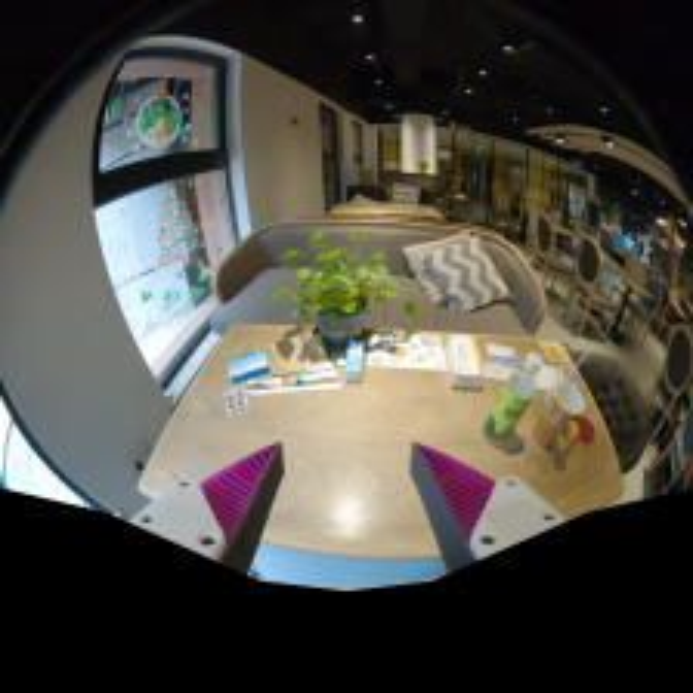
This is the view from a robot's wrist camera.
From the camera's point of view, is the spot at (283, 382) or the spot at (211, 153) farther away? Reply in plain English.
When the spot at (211, 153) and the spot at (283, 382) are compared by camera distance, the farther is the spot at (211, 153).
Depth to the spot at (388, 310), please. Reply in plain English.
The z-distance from the camera to the spot at (388, 310) is 1.34 m.
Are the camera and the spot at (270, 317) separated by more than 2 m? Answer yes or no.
No
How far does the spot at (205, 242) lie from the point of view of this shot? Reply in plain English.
The distance between the lens and the spot at (205, 242) is 1.45 m.
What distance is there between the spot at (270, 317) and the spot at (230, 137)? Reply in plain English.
The actual distance between the spot at (270, 317) and the spot at (230, 137) is close to 1.40 m.
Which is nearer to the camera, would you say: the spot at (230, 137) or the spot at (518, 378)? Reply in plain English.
Between the spot at (518, 378) and the spot at (230, 137), the nearer to the camera turns out to be the spot at (518, 378).
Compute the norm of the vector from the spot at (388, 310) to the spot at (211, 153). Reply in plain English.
In the real scene, the spot at (388, 310) and the spot at (211, 153) are separated by 1.52 m, point to point.
